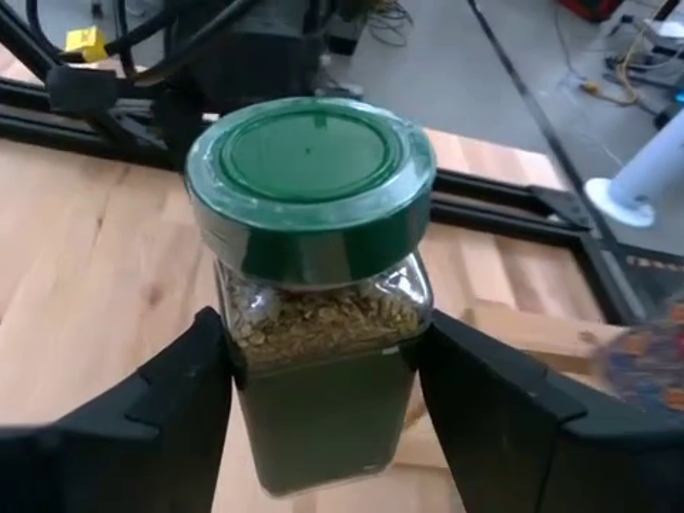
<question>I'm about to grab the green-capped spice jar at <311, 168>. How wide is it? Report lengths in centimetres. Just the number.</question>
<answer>4.1</answer>
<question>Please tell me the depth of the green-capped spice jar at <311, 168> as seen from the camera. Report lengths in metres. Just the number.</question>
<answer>0.082</answer>
